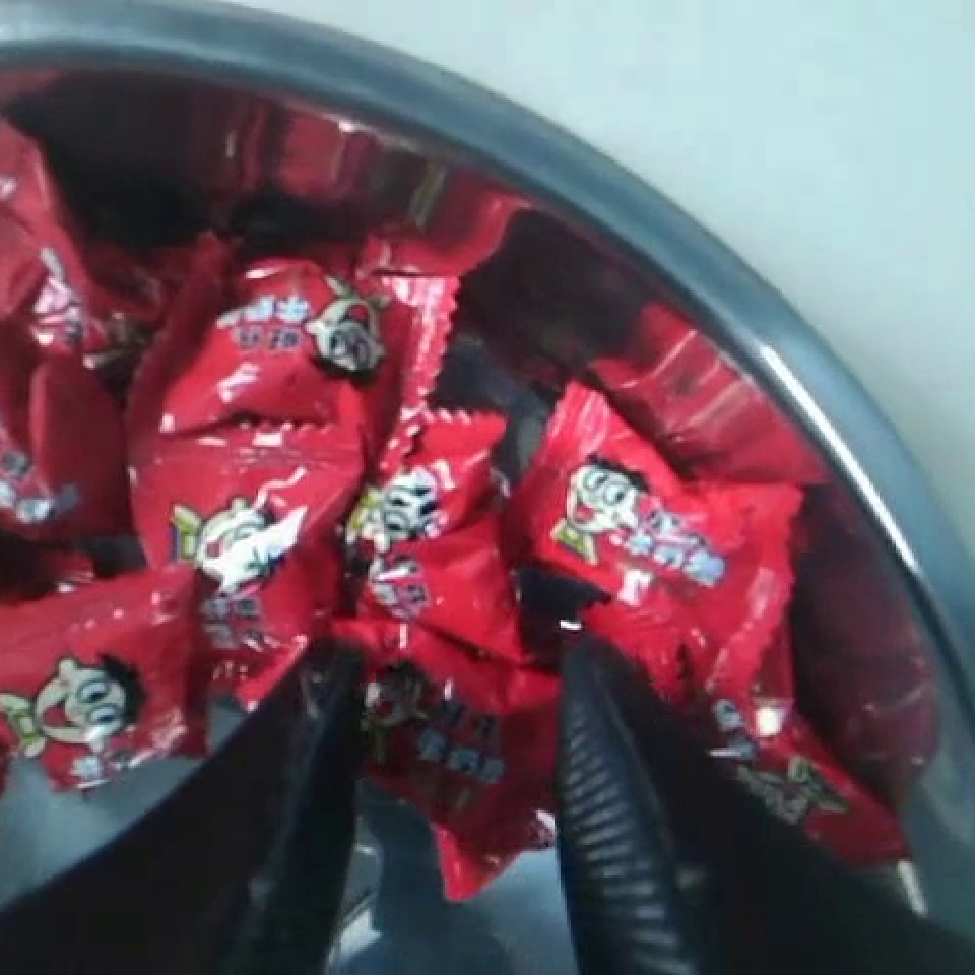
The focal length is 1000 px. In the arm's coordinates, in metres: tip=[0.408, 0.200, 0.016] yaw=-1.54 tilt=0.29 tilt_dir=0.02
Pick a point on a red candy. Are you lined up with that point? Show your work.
Red candy: pixel (23, 425)
Going straight down, the gripper lands at: (464, 703)
Gap right in the picture ≈ -0.056 m
Gap up in the picture ≈ 0.034 m
Picture right, in the arm's axes = (cos(yaw), sin(yaw)) = (cos(-1.54), sin(-1.54)) = (0.031, -1.000)
Picture up, in the arm's axes = (-sin(yaw), cos(yaw)) = (1.000, 0.031)
Move = gap right × picture right + gap up × picture up = -0.056 × (0.031, -1.000) + 0.034 × (1.000, 0.031) = (0.032, 0.057) m
Target = tip + move = (0.408, 0.200) + (0.032, 0.057) = (0.440, 0.257) m
Length of the move = √(0.032² + 0.057²) = 0.065 m
Lined up (within 0.02 m)? 0.065 ≥ 0.02, so no
